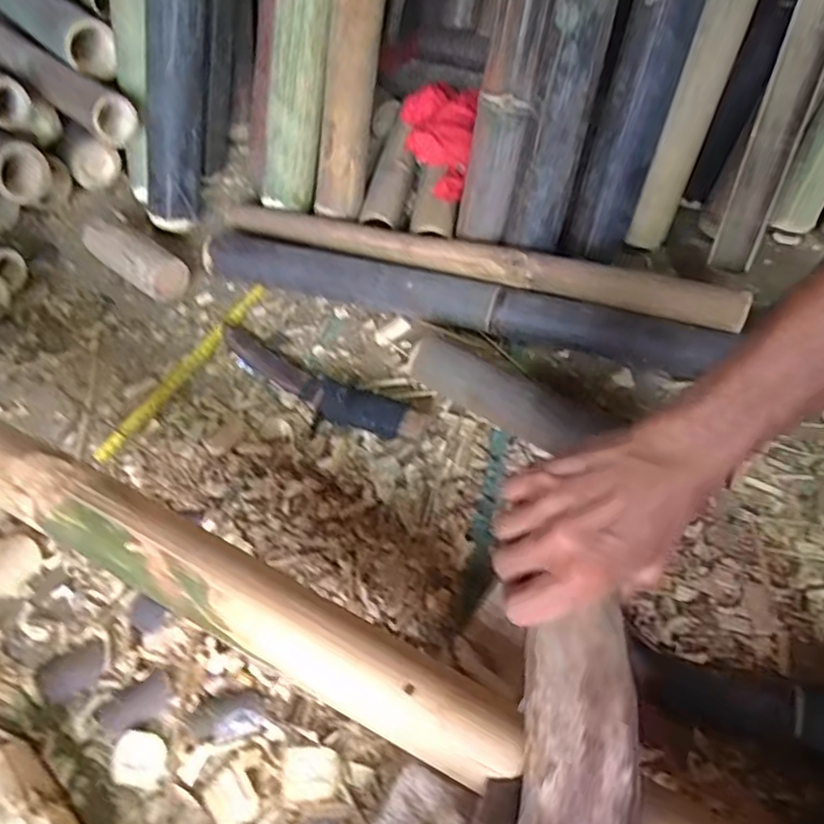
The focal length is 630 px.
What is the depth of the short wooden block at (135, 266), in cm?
83.5
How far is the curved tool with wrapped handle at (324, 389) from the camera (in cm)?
70.8
